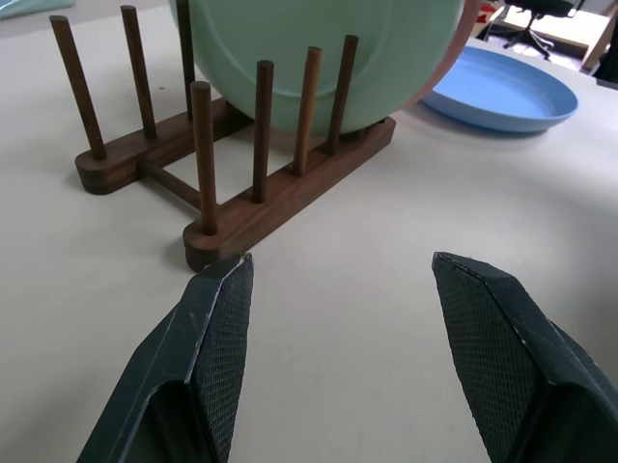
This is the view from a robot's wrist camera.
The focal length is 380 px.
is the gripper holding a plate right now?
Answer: no, there's nothing between the gripper's fingers.
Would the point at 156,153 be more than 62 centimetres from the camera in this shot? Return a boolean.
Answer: false
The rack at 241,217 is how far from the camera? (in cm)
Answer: 21.4 centimetres
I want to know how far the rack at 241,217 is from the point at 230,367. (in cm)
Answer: 14.3 centimetres
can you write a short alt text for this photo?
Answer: a gripper's view of a pale table with a wooden dish rack holding plates and a blue plate lying nearby.
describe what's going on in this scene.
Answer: a dark wooden rack with upright pegs stands on a pale tabletop, with a light green plate and a pinkish one behind it held upright. a blue plate lies flat on the table further back, and part of an office chair shows in the background. two black gripper fingers reach in from the bottom, and there's nothing between them.
